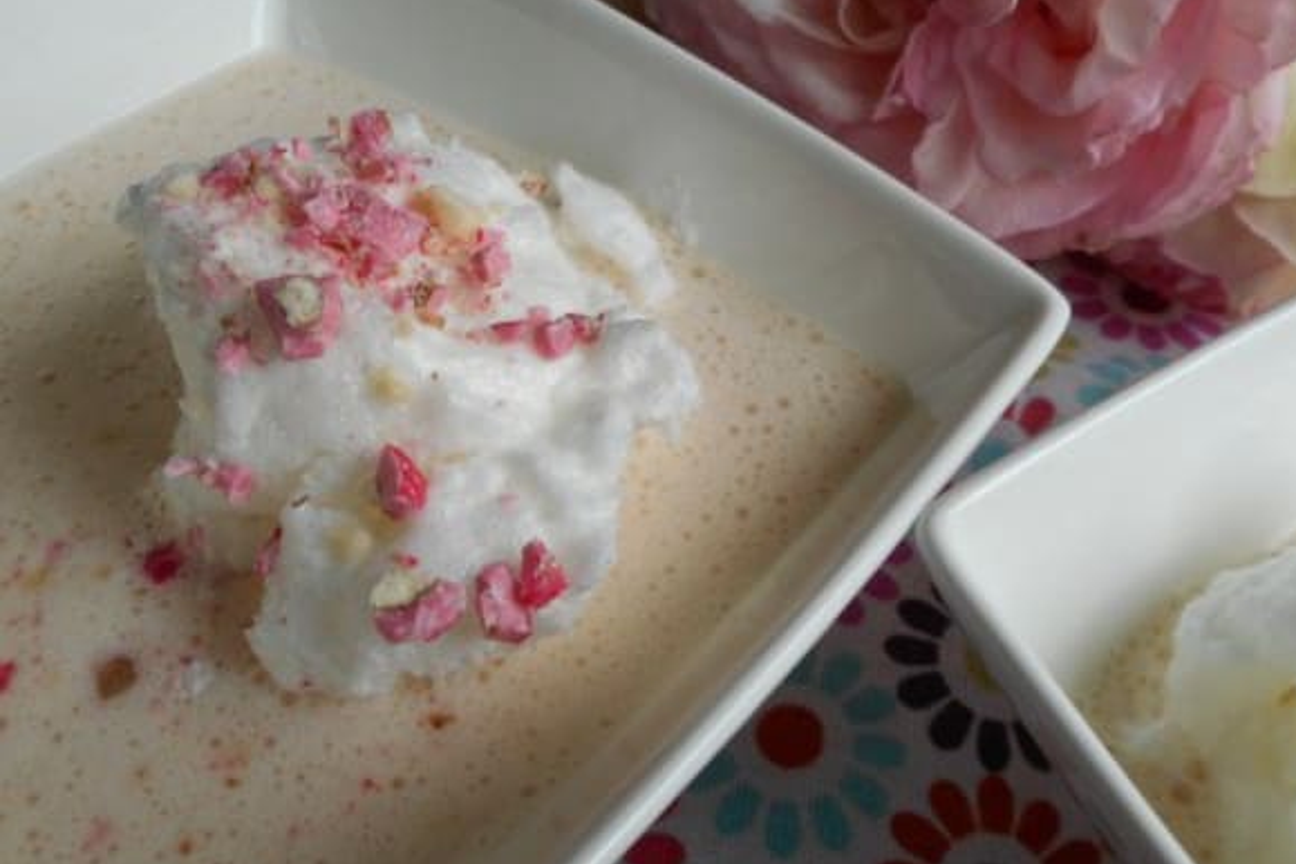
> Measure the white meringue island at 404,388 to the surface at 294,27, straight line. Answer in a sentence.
The distance is about 3.5 inches.
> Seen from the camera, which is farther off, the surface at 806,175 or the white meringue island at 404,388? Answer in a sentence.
The surface at 806,175 is the farther one.
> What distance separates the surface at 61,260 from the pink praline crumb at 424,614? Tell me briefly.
Around 3.1 inches.
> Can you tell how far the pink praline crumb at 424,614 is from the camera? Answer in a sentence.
It's 9.2 inches away.
